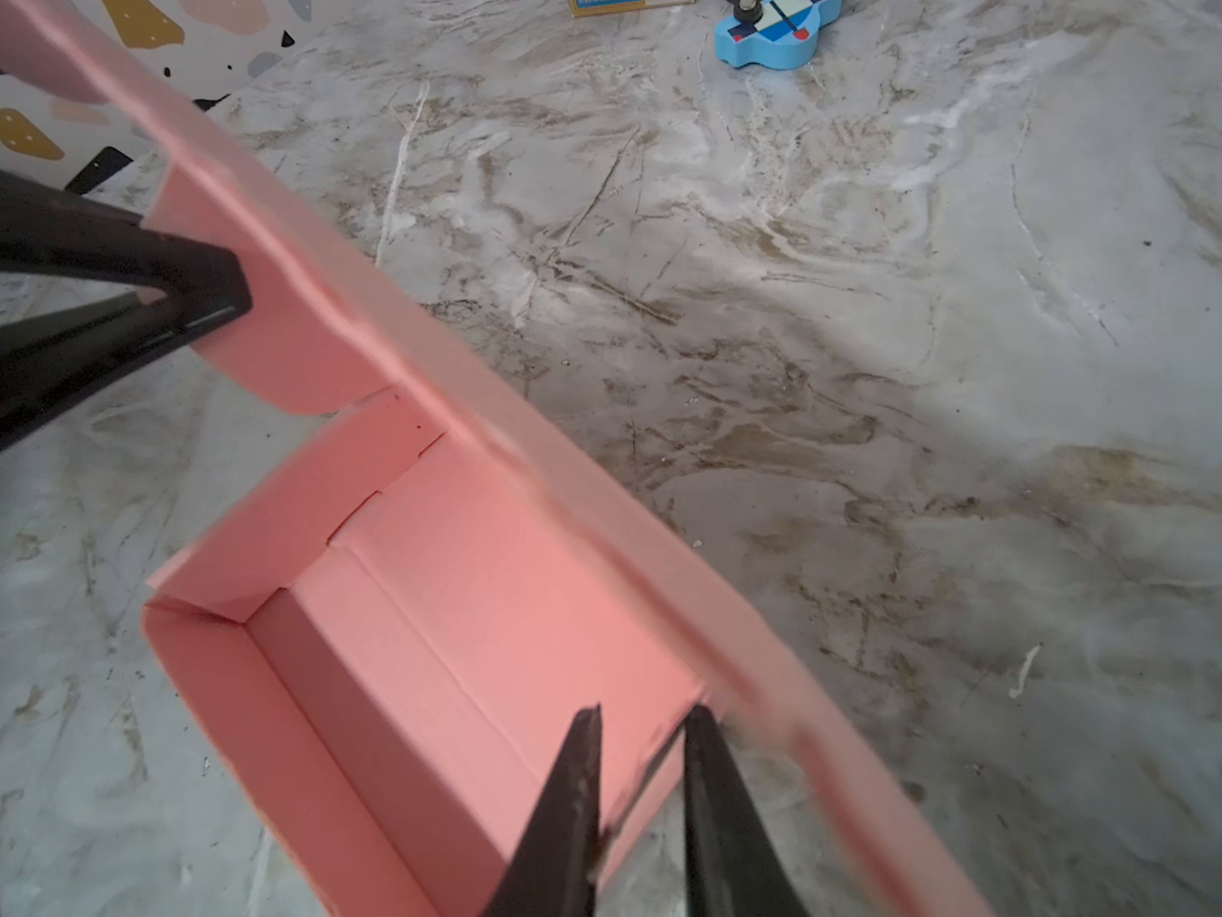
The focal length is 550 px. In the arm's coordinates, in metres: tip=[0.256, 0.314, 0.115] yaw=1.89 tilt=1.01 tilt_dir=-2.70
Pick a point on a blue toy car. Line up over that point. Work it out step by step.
Blue toy car: at (771, 32)
Where the gripper would land: (695, 752)
Gap right in the picture: about 0.067 m
Gap up in the picture: about 0.336 m
Picture right, in the arm's axes = (cos(yaw), sin(yaw)) = (cos(1.89), sin(1.89)) = (-0.314, 0.949)
Picture up, in the arm's axes = (-sin(yaw), cos(yaw)) = (-0.949, -0.314)
Move = gap right * picture right + gap up * picture up = 0.067 * (-0.314, 0.949) + 0.336 * (-0.949, -0.314) = (-0.340, -0.042) m
Target = tip + move = (0.256, 0.314) + (-0.340, -0.042) = (-0.084, 0.272) m
Length of the move = sqrt((-0.340)^2 + (-0.042)^2) = 0.343 m
Lined up already (within 0.02 m)? 0.343 >= 0.02, so no
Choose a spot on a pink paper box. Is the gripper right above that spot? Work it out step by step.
Pink paper box: at (437, 588)
Where the gripper would land: (695, 752)
Gap right in the picture: about -0.091 m
Gap up in the picture: about 0.051 m
Picture right, in the arm's axes = (cos(yaw), sin(yaw)) = (cos(1.89), sin(1.89)) = (-0.314, 0.949)
Picture up, in the arm's axes = (-sin(yaw), cos(yaw)) = (-0.949, -0.314)
Move = gap right * picture right + gap up * picture up = -0.091 * (-0.314, 0.949) + 0.051 * (-0.949, -0.314) = (-0.020, -0.102) m
Target = tip + move = (0.256, 0.314) + (-0.020, -0.102) = (0.236, 0.212) m
Length of the move = sqrt((-0.020)^2 + (-0.102)^2) = 0.104 m
Lined up (within 0.02 m)? 0.104 >= 0.02, so no
